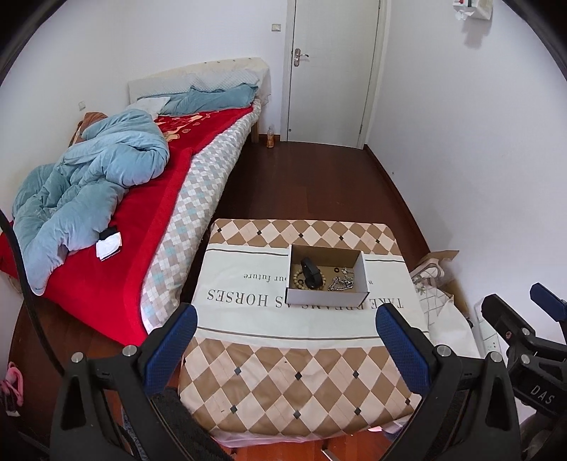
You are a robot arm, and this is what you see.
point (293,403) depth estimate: 1.1 feet.
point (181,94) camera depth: 5.2 feet.
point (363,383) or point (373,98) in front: Point (363,383).
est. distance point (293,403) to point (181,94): 7.8 feet.
